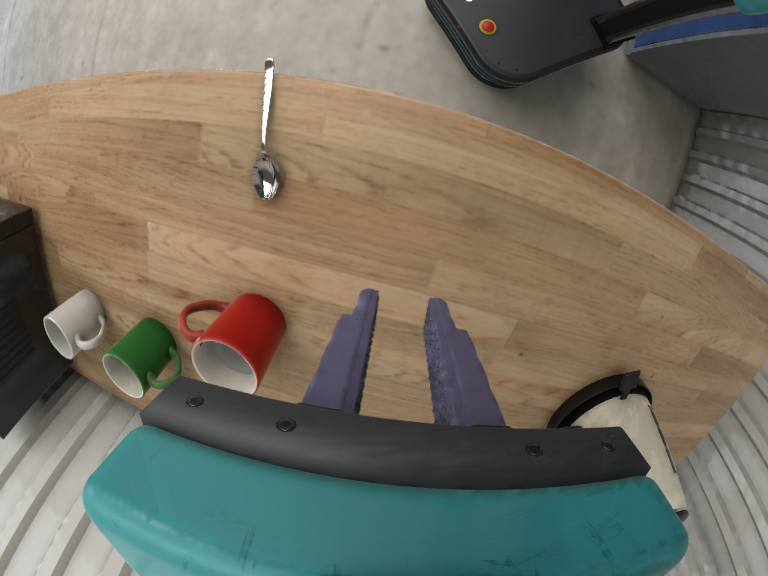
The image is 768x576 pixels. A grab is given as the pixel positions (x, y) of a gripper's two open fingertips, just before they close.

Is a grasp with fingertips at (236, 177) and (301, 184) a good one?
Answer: Yes

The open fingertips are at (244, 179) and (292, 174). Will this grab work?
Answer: Yes

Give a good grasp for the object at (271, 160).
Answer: [[253, 139], [280, 138]]

